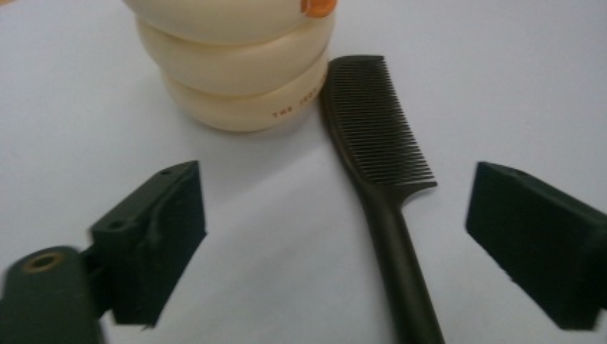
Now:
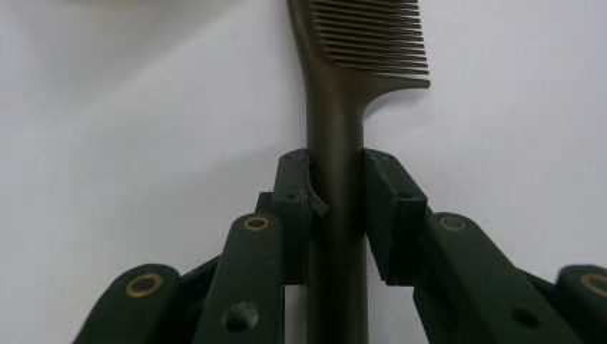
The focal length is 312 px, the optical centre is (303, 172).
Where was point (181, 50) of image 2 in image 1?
[285, 170]
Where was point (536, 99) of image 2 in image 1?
hidden
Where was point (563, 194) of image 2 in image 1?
hidden
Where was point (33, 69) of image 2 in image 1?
hidden
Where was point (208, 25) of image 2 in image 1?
[303, 154]
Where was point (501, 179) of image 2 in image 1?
hidden
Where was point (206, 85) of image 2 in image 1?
[301, 193]
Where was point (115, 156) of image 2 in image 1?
[238, 236]
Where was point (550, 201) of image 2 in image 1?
hidden
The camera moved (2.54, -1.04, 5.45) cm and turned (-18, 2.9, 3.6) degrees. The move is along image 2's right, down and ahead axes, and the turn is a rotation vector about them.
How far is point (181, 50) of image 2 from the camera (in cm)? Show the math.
In image 1: (285, 170)
Lens distortion: small
Without the rotation = (285, 170) rotated by (18, -2.9, -3.6) degrees = (264, 70)
Disparity in x = 264 − 181 = 83 px
Pixels from centre = 264 − 303 = -39 px
Depth = (focal length × move right − pixels from centre × move ahead) ÷ disparity = (312 × 2.54 − (-39) × 5.45) ÷ 83 = (792.48 − (-212.55)) ÷ 83 = 1005.03 ÷ 83 = 12.1 cm
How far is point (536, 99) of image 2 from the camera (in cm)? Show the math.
In image 1: hidden, so can't triangulate
Estimated depth ≈ 12.3 cm
